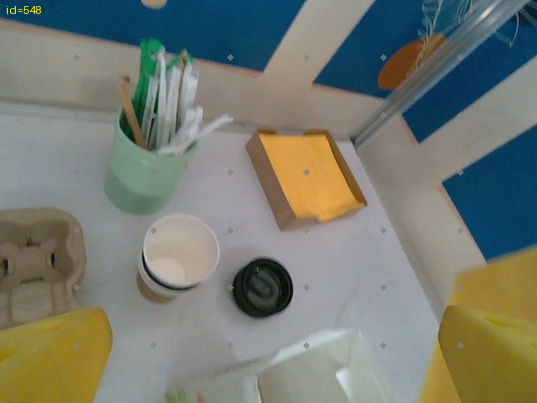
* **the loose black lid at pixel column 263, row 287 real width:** 9 cm
